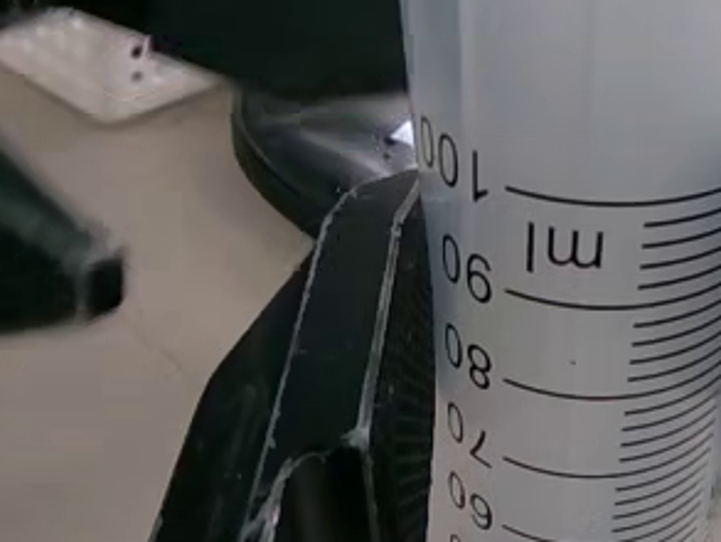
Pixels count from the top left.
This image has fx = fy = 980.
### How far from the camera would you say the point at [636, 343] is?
8.3 cm

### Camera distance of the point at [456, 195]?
8.2 cm

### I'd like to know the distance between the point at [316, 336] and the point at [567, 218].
2.2 cm

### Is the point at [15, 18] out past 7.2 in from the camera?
No

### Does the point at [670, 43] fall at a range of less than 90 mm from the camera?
Yes

